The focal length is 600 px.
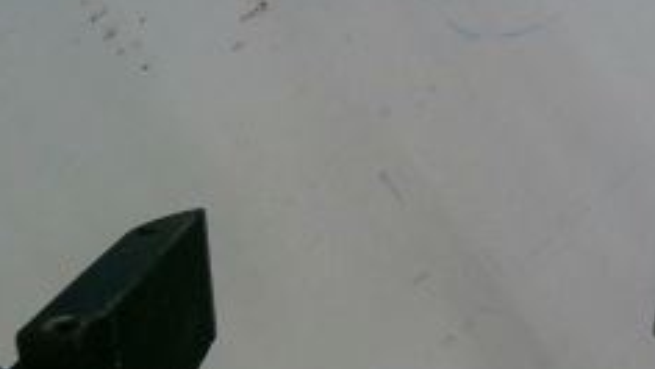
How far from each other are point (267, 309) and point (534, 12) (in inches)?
6.49

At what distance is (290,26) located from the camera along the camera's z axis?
0.261 meters

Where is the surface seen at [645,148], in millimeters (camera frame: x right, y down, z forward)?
(129, -15, 234)

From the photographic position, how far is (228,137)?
25.7 centimetres

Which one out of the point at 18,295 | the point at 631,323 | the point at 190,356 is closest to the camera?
the point at 190,356

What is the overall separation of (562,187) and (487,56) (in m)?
0.062

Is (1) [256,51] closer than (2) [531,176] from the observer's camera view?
No

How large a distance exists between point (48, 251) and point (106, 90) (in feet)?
0.236

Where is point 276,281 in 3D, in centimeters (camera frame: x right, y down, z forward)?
(-2.0, 3.9, 24.5)

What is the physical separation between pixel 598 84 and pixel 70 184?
223 millimetres

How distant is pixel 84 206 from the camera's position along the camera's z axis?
26.0 centimetres

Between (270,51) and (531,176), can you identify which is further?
(270,51)

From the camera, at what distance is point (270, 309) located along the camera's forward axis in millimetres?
244

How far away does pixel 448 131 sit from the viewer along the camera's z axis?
9.66 inches

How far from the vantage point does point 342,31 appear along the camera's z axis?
0.845 ft

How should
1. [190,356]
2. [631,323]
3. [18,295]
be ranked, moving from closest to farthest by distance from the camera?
[190,356]
[631,323]
[18,295]

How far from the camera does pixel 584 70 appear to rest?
242mm

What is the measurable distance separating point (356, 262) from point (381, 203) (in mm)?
26

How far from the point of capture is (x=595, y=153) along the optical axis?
236 millimetres

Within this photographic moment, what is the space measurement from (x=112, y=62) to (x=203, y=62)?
40 mm

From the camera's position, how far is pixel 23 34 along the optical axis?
0.275 m

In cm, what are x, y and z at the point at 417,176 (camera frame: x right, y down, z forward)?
(3.7, -0.3, 24.4)
